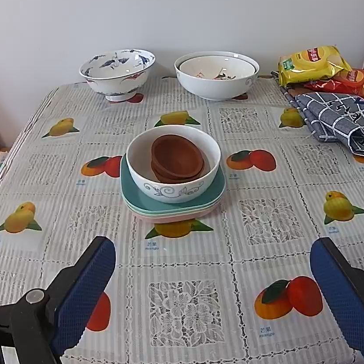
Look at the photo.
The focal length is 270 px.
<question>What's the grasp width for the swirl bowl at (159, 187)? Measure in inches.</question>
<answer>~4.7 in.</answer>
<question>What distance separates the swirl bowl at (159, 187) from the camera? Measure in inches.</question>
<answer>~12.2 in.</answer>
